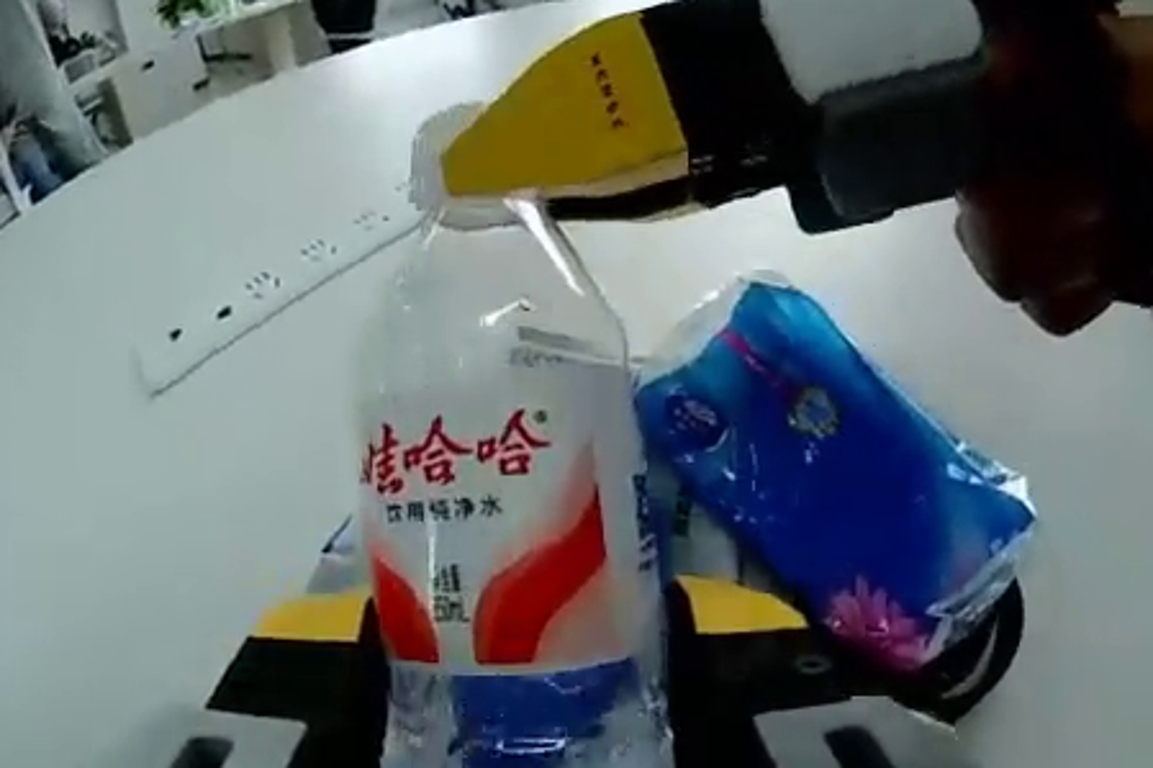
- gripper opening for the red-and-white label: 4.9 centimeters
- farther from lens, the red-and-white label or the blue packet at pixel (887,525): the blue packet
- the long white power strip distance from viewpoint: 26.6 centimeters
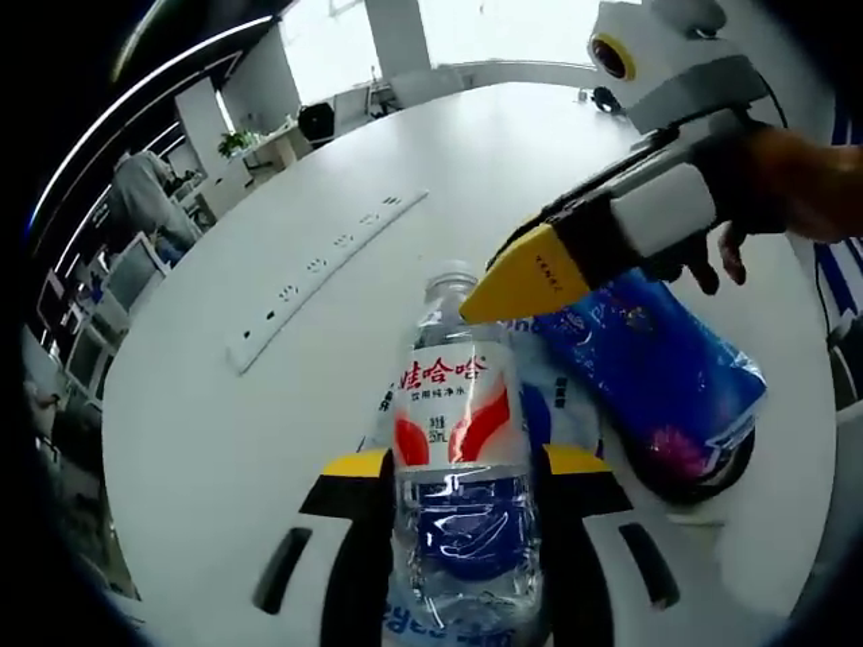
- farther from lens, the long white power strip or the red-and-white label: the long white power strip
- the blue packet at pixel (681,391) distance from viewpoint: 11.0 centimeters
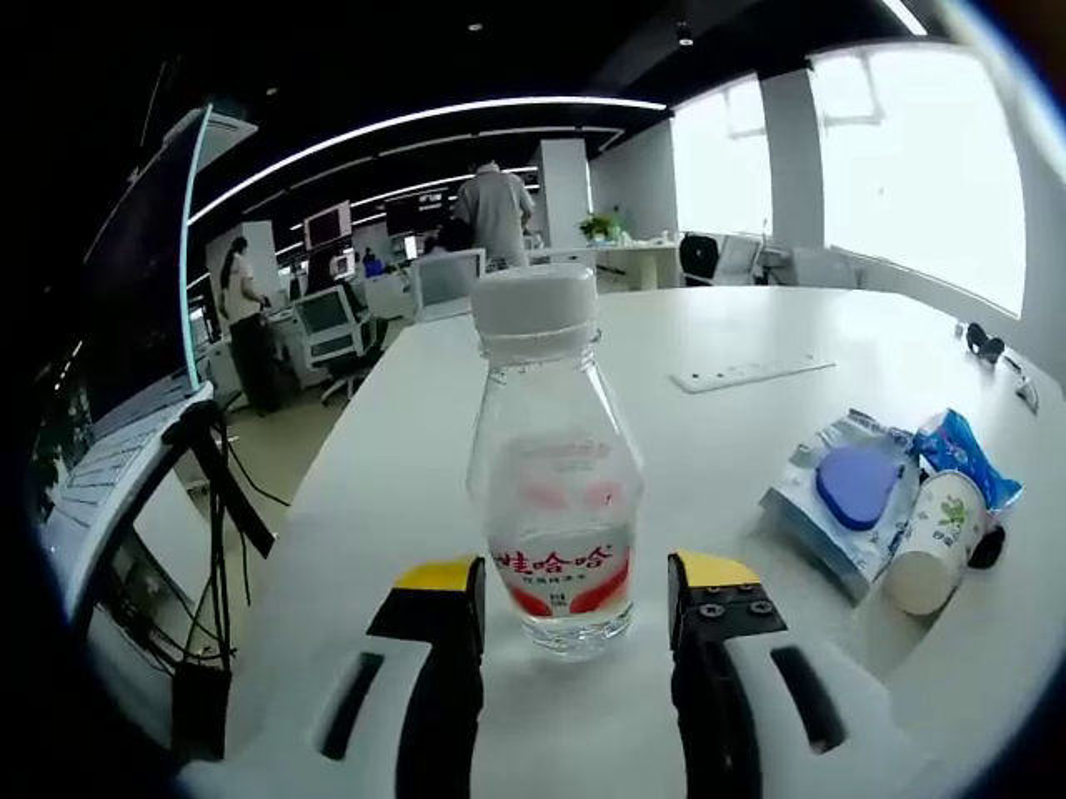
- farther from lens, the bottle at pixel (553,475) or the long white power strip: the long white power strip
